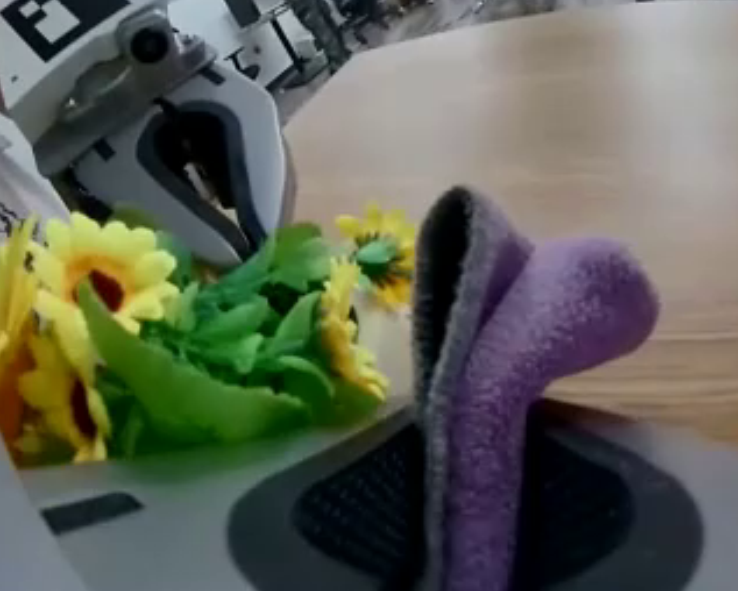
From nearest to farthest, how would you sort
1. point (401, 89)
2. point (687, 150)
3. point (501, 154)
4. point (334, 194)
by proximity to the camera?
point (687, 150), point (501, 154), point (334, 194), point (401, 89)

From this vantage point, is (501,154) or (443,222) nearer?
(443,222)

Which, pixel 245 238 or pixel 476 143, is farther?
pixel 476 143

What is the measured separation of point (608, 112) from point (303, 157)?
32.1cm

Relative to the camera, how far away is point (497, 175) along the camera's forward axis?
0.230m

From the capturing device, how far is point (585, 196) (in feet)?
0.599

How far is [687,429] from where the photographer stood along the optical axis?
0.345 feet

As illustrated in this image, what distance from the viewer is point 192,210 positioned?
0.138m

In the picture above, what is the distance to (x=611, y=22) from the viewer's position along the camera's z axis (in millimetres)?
273

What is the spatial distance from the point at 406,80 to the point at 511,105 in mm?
185

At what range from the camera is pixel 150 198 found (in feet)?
0.463

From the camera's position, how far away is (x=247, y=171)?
0.470 ft

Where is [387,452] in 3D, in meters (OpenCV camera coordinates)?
(0.003, 0.037, 0.083)

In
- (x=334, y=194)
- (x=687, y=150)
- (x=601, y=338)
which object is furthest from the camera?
(x=334, y=194)

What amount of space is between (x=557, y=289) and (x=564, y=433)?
35 mm

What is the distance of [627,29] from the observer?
251 mm

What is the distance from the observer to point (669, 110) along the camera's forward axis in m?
0.177

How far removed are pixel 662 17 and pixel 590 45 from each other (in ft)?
0.405

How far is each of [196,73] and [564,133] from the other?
248 millimetres

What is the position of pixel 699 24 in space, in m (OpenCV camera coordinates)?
(0.356, -0.296, 0.199)

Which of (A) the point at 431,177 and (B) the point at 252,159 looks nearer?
(B) the point at 252,159

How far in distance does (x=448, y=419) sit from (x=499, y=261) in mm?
40

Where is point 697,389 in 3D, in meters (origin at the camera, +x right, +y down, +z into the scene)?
(0.133, 0.049, 0.109)
